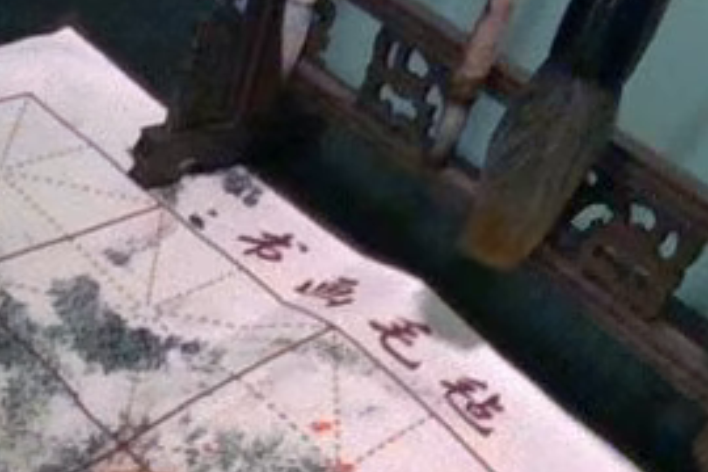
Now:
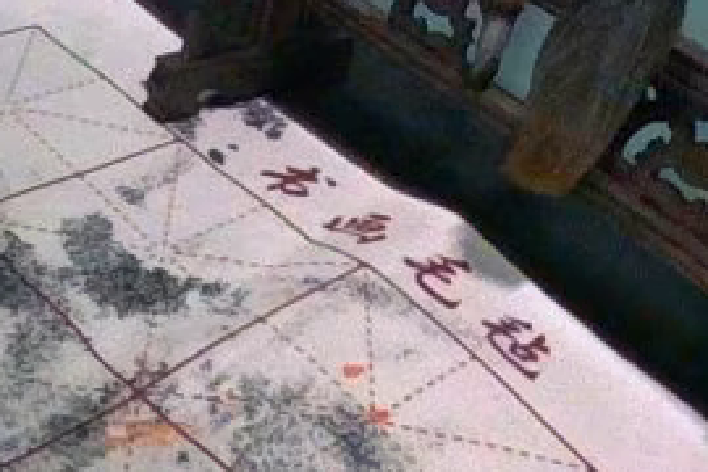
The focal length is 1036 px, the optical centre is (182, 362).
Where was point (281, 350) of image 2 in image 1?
[255, 406]
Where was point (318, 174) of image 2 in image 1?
[291, 240]
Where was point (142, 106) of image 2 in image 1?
[128, 173]
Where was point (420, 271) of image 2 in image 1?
[384, 333]
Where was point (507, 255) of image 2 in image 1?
[465, 319]
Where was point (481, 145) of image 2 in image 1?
[440, 218]
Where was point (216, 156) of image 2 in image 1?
[196, 221]
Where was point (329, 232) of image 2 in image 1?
[300, 295]
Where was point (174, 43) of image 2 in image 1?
[158, 114]
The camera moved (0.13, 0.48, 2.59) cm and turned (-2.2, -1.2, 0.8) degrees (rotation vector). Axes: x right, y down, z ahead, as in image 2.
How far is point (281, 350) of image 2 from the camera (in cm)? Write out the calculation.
In image 1: (255, 406)
Lens distortion: small
Without the rotation = (255, 406) rotated by (2.2, 1.2, -0.8) degrees = (277, 365)
Disparity in y = 365 - 350 = 15 px
Pixels from centre = 365 - 362 = 3 px
Depth = (focal length * move down - pixels from centre * move ahead) / disparity = (1036 * 0.48 - 3 * 2.59) / 15 = (497.28 - 7.77) / 15 = 489.51 / 15 = 32.6 cm
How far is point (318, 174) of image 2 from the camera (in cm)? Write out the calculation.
In image 1: (291, 240)
Lens distortion: small
Without the rotation = (291, 240) rotated by (2.2, 1.2, -0.8) degrees = (312, 197)
Disparity in y = 197 - 174 = 23 px
Pixels from centre = 197 - 362 = -165 px
Depth = (focal length * move down - pixels from centre * move ahead) / disparity = (1036 * 0.48 - (-165) * 2.59) / 23 = (497.28 - (-427.35)) / 23 = 924.63 / 23 = 40.2 cm
